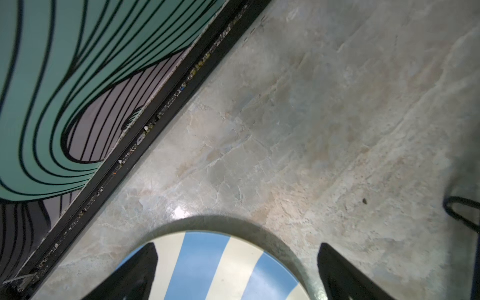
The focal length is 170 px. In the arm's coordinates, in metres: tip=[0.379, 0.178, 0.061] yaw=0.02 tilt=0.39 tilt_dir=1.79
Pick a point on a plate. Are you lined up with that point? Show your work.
Plate: pixel (210, 266)
Going straight down, the gripper lands at: (241, 210)
Error right in the picture ≈ -0.028 m
Error up in the picture ≈ -0.049 m
Picture right, in the arm's axes = (cos(yaw), sin(yaw)) = (cos(0.02), sin(0.02)) = (1.000, 0.020)
Picture up, in the arm's axes = (-sin(yaw), cos(yaw)) = (-0.020, 1.000)
Move = error right × picture right + error up × picture up = -0.028 × (1.000, 0.020) + (-0.049) × (-0.020, 1.000) = (-0.027, -0.050) m
New position = tip + move = (0.379, 0.178) + (-0.027, -0.050) = (0.352, 0.128) m
Length of the move = √((-0.027)² + (-0.050)²) = 0.057 m
Lined up (within 0.02 m)? 0.057 ≥ 0.02, so no
